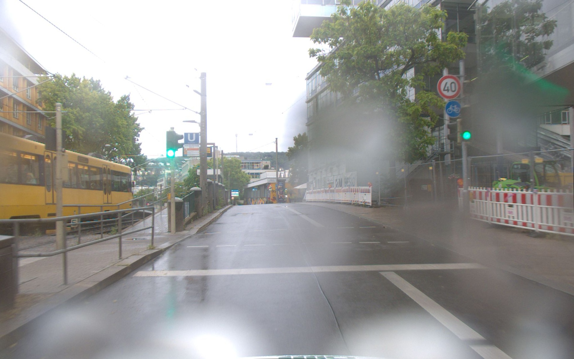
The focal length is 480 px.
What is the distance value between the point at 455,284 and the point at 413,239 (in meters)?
5.11

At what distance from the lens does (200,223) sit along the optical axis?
17973mm

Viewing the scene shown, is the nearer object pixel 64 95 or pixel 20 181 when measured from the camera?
pixel 20 181

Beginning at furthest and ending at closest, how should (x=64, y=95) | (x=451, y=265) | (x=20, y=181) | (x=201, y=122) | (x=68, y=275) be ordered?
(x=64, y=95) → (x=201, y=122) → (x=20, y=181) → (x=451, y=265) → (x=68, y=275)

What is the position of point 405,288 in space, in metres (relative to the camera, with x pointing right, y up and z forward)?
(1.61, -1.51, 6.82)

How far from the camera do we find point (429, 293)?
6455 mm

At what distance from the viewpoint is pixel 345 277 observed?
7.64 m

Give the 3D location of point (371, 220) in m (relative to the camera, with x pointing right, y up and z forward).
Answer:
(2.92, -1.52, 17.71)

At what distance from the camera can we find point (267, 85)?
135 ft

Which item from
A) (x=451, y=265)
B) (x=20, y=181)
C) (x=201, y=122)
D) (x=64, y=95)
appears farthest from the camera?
(x=64, y=95)

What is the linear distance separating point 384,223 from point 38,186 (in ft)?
44.7

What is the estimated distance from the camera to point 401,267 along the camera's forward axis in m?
8.41

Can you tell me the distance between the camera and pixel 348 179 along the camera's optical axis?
31671 millimetres

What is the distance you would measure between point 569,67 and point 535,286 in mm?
9784

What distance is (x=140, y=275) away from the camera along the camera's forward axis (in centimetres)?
813

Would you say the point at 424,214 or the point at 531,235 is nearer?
the point at 531,235

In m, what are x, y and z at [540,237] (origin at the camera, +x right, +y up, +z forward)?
(5.83, -1.36, 11.29)

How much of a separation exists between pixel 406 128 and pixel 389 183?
22.2ft

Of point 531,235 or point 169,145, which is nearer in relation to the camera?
point 531,235

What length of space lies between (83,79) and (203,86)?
5768 centimetres

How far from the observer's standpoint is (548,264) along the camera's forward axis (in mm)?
8293

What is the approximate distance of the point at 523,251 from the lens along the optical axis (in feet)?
31.5

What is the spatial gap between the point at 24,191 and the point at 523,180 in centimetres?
1868
